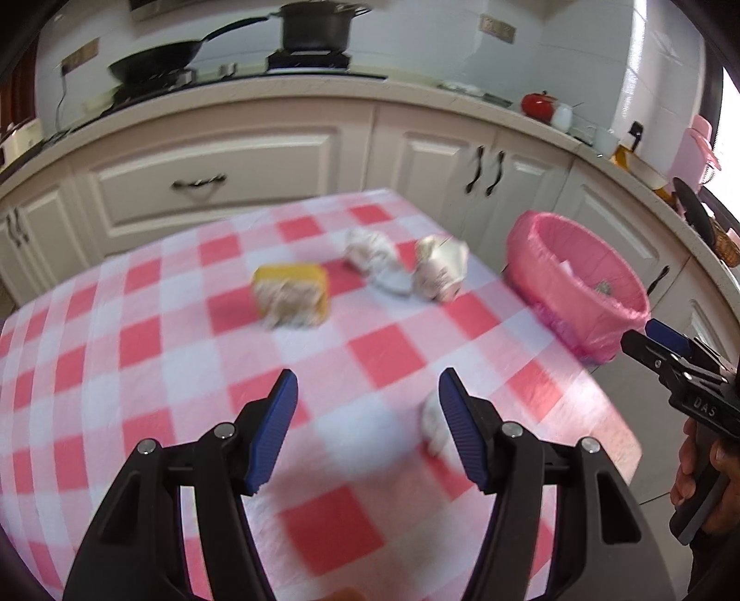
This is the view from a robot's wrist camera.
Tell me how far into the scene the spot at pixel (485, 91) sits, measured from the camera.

35.6in

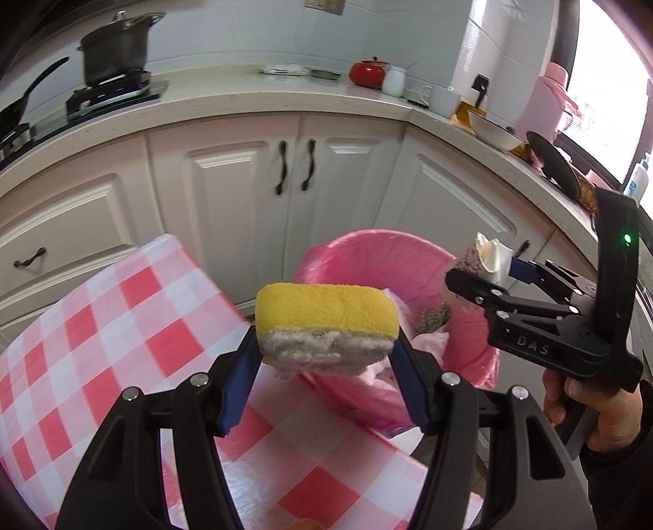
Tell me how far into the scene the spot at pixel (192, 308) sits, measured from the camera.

10.9in

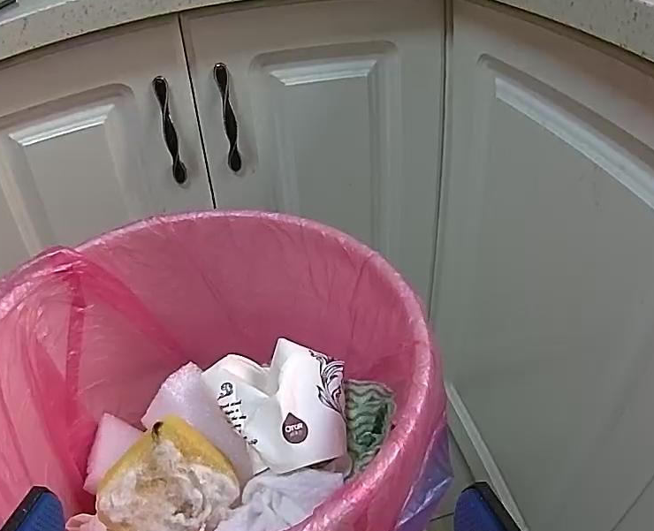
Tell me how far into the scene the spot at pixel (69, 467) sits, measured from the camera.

12.0in

